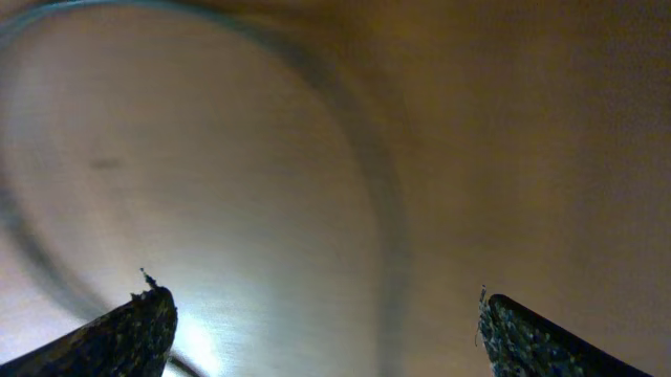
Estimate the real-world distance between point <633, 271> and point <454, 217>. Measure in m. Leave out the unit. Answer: 0.089
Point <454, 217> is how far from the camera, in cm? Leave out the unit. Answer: 14.7
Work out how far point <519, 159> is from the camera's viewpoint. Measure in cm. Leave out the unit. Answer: 13.8
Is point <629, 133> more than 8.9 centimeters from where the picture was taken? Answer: Yes.
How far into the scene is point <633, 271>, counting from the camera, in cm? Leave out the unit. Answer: 15.4
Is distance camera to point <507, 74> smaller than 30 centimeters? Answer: Yes.
